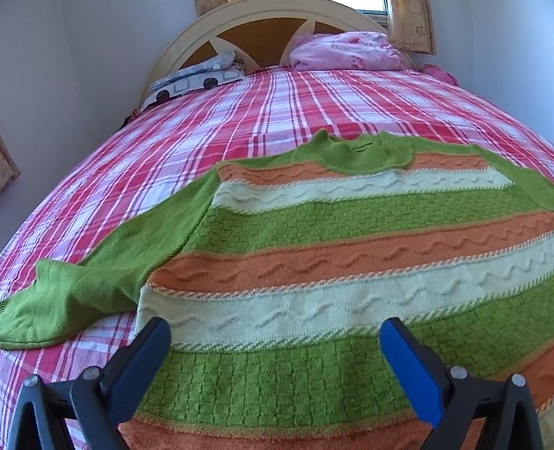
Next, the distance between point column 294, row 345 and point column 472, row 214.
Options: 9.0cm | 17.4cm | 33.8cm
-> 17.4cm
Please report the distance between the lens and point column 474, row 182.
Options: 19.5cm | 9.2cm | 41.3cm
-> 19.5cm
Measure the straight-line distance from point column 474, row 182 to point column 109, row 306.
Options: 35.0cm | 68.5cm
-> 35.0cm
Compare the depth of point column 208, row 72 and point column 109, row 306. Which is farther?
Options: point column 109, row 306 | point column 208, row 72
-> point column 208, row 72
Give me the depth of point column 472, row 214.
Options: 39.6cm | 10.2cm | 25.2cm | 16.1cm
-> 16.1cm
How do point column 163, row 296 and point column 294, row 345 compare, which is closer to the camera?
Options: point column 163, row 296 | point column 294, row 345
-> point column 294, row 345
